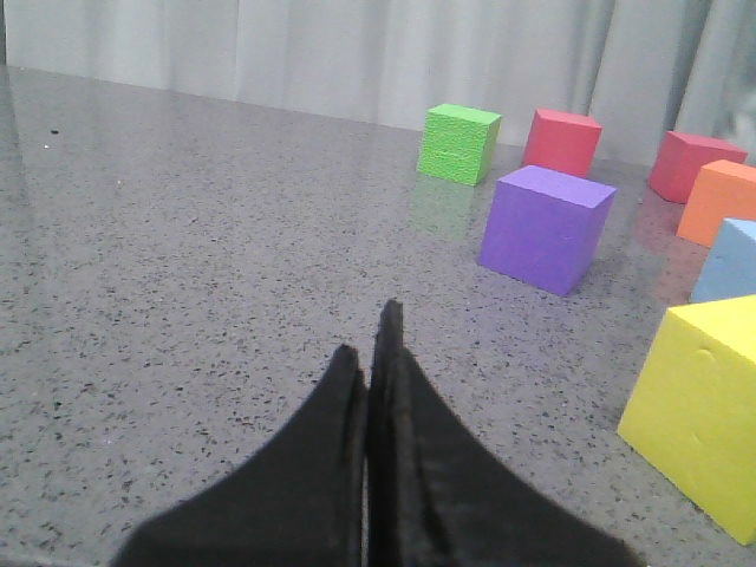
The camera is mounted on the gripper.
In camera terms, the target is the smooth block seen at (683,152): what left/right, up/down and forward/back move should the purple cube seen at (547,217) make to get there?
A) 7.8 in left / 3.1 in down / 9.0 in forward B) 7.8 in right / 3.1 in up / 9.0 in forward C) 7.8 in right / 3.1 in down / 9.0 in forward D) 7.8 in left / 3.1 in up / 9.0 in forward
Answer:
B
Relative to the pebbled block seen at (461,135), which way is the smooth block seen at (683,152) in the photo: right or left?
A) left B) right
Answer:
B
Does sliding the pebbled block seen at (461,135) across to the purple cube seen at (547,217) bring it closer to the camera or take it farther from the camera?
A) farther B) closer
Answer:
B
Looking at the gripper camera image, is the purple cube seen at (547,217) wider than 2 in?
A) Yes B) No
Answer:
A
